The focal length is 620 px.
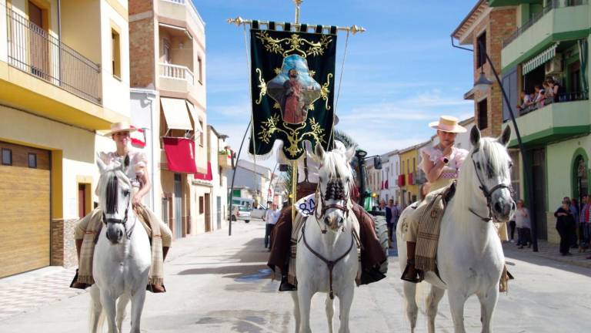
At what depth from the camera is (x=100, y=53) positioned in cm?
1775

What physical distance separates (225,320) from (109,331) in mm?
2890

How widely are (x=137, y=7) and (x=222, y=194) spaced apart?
80.1ft

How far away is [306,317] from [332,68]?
3984 millimetres

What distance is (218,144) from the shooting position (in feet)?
169

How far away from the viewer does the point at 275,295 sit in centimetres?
1122

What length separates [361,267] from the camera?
6.88 metres

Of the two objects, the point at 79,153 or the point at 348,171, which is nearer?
the point at 348,171

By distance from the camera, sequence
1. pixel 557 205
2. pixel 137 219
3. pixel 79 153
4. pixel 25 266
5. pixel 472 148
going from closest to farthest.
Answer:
pixel 472 148 < pixel 137 219 < pixel 25 266 < pixel 79 153 < pixel 557 205

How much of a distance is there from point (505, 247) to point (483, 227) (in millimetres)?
19920

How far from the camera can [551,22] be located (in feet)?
76.3

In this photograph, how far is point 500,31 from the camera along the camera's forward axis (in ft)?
107

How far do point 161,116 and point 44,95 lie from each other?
48.9 ft

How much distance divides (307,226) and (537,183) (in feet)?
80.5

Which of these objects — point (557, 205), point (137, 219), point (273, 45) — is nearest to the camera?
point (137, 219)

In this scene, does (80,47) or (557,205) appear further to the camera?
(557,205)

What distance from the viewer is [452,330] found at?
7.82m

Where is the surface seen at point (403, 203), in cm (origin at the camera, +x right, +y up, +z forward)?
(1251, -423, 7194)

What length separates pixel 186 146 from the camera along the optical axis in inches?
1137

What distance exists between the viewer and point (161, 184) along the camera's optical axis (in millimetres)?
28594

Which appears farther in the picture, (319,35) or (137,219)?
(319,35)

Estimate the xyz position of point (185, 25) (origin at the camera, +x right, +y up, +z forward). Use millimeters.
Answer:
(-5322, 6805, 29969)

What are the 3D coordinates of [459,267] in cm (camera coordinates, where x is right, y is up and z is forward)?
(147, -90, 559)
